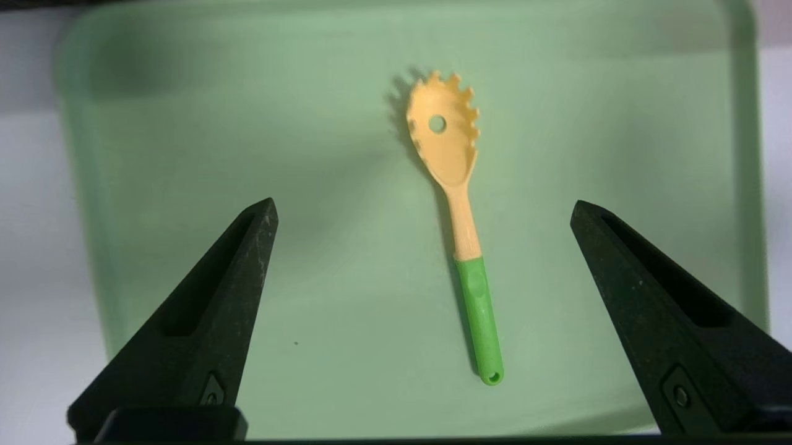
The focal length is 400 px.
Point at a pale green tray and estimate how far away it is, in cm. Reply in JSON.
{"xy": [186, 154], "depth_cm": 20.7}
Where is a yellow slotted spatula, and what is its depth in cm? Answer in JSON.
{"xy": [464, 228], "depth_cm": 21.7}
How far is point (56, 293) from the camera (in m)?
0.203
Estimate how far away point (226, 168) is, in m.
0.211
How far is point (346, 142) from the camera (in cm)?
21.9
